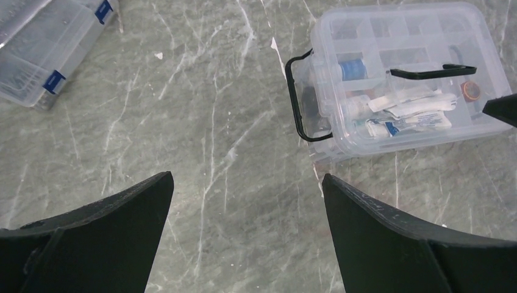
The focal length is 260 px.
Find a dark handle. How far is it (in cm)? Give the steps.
Pixel: (453, 69)
Edge pixels: (394, 75), (476, 68)
Span in pixels = √((476 - 394)² + (75 - 68)²) = 82 px
Physical span ≈ 8.0 cm
Distance = focal length × physical span / span in pixels = 260 × 8.0 / 82 = 25.4 cm
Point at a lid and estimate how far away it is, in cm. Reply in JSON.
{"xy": [392, 113], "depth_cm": 28.9}
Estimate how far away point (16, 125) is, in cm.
34.4
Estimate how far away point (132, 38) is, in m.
0.391
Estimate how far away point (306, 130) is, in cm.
39.8
